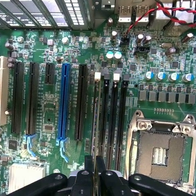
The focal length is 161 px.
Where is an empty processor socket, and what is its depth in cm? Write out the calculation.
Pixel: (161, 151)
Edge pixels: (138, 154), (181, 158)
Size in the image = sqrt((181 - 138)**2 + (158 - 154)**2) = 43 px
Physical size ~ 4.8 cm
Distance from the camera = focal length * physical size / size in the image = 161 * 4.8 / 43 = 18.0 cm
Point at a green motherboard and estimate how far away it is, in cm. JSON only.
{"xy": [49, 118], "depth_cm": 20.3}
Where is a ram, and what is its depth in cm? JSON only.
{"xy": [95, 123], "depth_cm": 19.3}
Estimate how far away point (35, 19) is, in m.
0.18
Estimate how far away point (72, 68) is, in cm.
19.8
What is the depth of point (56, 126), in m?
0.20
